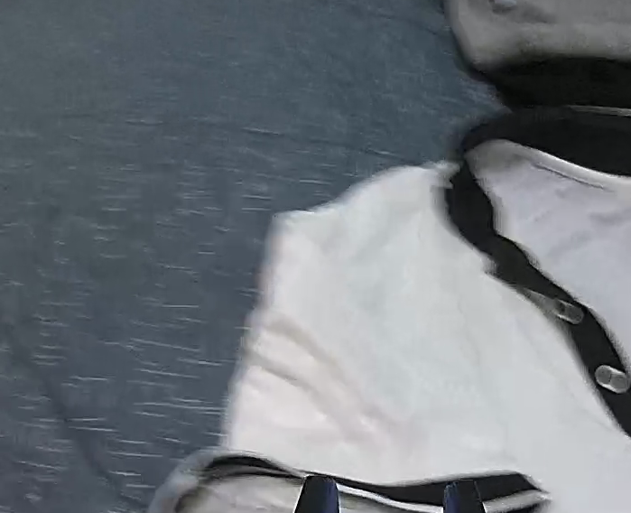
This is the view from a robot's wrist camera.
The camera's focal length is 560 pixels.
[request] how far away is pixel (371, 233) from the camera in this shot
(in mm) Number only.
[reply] 277
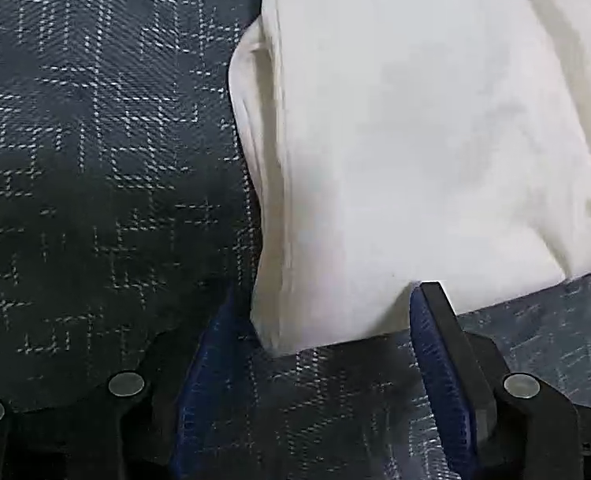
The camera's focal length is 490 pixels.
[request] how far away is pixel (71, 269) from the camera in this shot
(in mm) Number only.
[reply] 106
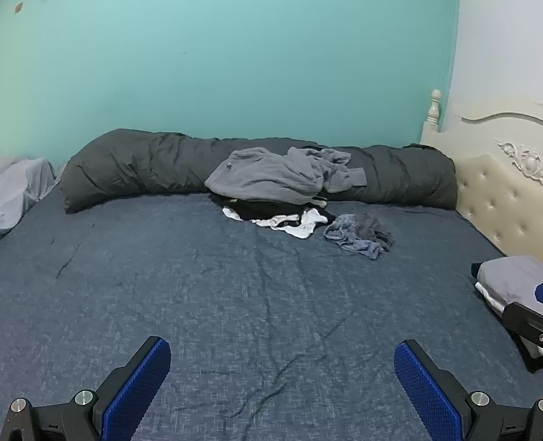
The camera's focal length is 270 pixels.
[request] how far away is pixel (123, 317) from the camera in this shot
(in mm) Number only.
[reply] 495
